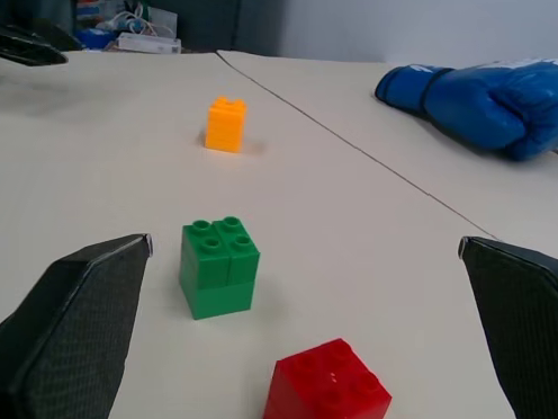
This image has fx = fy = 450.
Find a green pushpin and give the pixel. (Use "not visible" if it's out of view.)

not visible

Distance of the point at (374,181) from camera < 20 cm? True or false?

false

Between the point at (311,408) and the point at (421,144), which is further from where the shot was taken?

point at (421,144)

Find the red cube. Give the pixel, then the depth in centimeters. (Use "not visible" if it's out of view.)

(326,408), 13.9 cm

